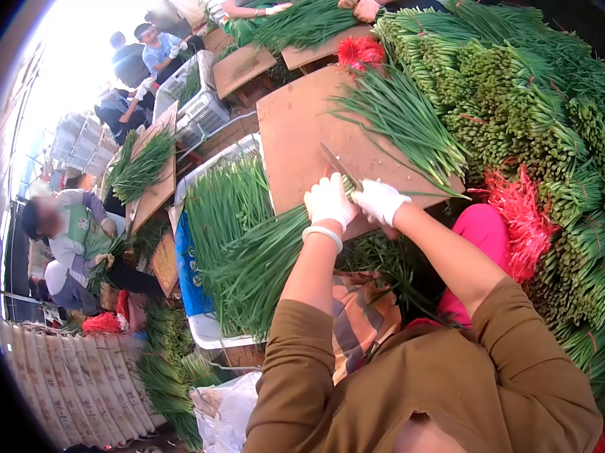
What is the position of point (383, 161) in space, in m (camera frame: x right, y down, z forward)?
(0.191, -0.158, 0.517)

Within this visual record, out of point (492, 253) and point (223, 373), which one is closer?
point (492, 253)

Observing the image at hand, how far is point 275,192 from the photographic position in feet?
2.07

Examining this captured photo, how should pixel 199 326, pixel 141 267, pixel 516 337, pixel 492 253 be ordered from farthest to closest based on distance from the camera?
pixel 141 267, pixel 199 326, pixel 492 253, pixel 516 337

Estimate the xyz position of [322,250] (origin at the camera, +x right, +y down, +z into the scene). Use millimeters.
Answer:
(32, 39, 378)

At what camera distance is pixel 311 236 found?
16.22 inches

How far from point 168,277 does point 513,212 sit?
124.0 cm

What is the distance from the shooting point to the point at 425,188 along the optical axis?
0.47m

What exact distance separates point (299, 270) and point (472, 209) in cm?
35.9

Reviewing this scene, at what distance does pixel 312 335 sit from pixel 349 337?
19.4cm

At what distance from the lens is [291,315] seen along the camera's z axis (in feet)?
0.98

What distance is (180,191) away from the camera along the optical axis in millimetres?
875

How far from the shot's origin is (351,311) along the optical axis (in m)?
0.46

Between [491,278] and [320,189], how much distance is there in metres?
0.36

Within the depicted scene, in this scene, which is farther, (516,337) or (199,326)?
(199,326)

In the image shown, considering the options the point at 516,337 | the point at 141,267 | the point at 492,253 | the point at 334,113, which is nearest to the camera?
the point at 516,337

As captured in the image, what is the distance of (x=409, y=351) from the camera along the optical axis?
0.25 metres

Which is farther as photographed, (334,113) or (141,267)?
(141,267)

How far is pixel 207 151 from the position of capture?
141.9cm

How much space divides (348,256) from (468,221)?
0.45 meters

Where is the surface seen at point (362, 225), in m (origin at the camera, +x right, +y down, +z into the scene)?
(0.140, -0.001, 0.535)

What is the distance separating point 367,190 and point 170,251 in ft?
3.07

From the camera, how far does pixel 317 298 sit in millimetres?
327
